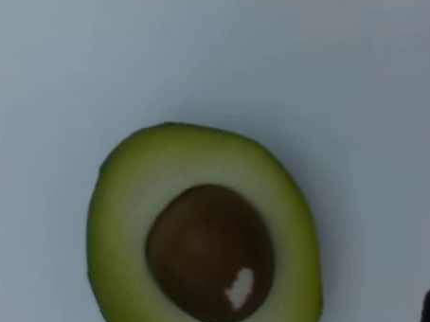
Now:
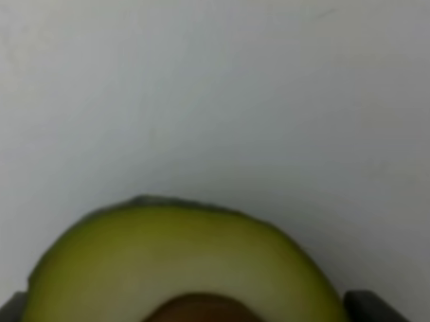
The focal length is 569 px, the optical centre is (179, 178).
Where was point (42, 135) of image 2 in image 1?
[86, 81]
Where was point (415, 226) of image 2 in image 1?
[347, 158]
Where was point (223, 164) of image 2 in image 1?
[215, 107]
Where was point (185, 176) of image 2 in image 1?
[187, 115]
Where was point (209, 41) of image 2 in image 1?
[209, 18]
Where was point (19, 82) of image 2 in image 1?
[72, 41]
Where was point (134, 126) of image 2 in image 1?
[153, 77]
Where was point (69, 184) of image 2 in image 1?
[104, 117]
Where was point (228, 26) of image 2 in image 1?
[223, 9]
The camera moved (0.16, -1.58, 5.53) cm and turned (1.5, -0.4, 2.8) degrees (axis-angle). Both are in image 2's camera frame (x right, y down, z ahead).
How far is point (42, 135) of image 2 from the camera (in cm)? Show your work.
Same point in image 1: (86, 81)
Lens distortion: small
Without the rotation = (86, 81) rotated by (-1.5, 0.4, -2.8) degrees = (86, 101)
Shift in x = 86 - 42 = 44 px
Pixels from centre = 86 - 179 = -93 px
Depth = (focal length * move right - pixels from centre * move ahead) / shift = (569 * 0.16 - (-93) * 5.53) / 44 = (91.04 - (-514.29)) / 44 = 605.33 / 44 = 13.8 cm
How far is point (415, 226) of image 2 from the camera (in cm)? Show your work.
Same point in image 1: (347, 158)
Lens distortion: small
Without the rotation = (347, 158) rotated by (-1.5, 0.4, -2.8) degrees = (350, 165)
Shift in x = 350 - 415 = -65 px
Pixels from centre = 350 - 179 = 171 px
Depth = (focal length * move right - pixels from centre * move ahead) / shift = (569 * 0.16 - 171 * 5.53) / (-65) = (91.04 - 945.63) / (-65) = -854.59 / (-65) = 13.1 cm
